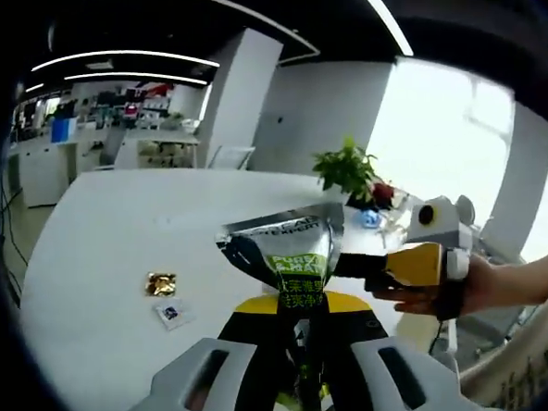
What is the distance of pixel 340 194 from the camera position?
0.993 m

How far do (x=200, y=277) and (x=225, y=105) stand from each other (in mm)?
2598

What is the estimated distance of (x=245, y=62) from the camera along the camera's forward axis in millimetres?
2194

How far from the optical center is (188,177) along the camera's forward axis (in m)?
0.925

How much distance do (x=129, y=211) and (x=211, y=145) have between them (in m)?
2.303

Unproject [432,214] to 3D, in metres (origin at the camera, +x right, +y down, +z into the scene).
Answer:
(0.171, 0.009, 0.161)

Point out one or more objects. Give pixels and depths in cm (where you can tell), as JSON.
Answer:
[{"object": "small white card", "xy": [171, 312], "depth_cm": 27.3}, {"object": "silver sachet", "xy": [286, 251], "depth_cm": 10.2}, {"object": "small gold packet", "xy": [161, 282], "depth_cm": 32.5}, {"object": "white table", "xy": [119, 251]}, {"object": "potted plant", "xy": [349, 170], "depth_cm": 94.2}]

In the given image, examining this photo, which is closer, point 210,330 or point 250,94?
point 210,330

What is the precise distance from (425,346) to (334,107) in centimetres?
283.4

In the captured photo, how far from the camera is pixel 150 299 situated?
27.9 centimetres

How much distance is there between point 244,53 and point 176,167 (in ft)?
8.562

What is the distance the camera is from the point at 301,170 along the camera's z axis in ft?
9.700

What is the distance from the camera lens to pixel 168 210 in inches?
23.07

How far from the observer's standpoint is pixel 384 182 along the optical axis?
4.422 feet

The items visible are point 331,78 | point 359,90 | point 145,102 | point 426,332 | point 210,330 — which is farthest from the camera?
point 145,102

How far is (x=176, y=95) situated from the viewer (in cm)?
428.3

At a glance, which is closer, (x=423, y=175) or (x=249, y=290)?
(x=249, y=290)

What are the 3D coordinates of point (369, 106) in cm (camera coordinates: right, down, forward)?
(119.9, -129.2, 207.8)
